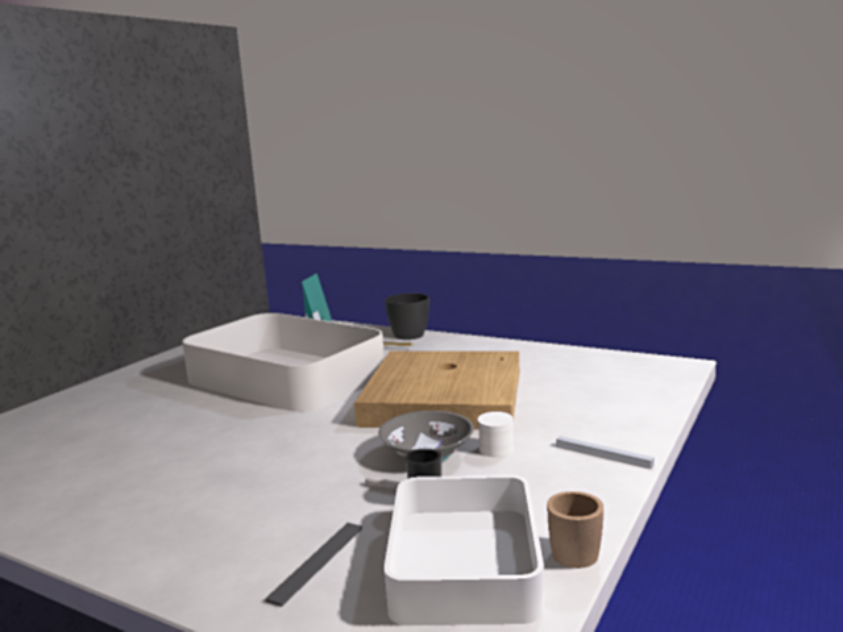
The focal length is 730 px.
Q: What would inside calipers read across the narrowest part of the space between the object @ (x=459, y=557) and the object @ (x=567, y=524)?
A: 1.1 centimetres
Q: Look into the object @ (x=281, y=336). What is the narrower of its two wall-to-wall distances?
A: 18.1 centimetres
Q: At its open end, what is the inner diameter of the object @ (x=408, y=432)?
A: 10.2 centimetres
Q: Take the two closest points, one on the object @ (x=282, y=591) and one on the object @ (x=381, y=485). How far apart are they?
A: 7.1 centimetres
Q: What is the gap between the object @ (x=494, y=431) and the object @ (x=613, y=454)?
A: 4.8 centimetres
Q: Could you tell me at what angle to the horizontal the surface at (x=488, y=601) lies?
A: 90°
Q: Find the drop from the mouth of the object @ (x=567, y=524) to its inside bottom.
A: 4.6 centimetres
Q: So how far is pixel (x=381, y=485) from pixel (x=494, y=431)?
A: 14.1 centimetres
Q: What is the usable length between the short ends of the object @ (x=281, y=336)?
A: 26.9 centimetres
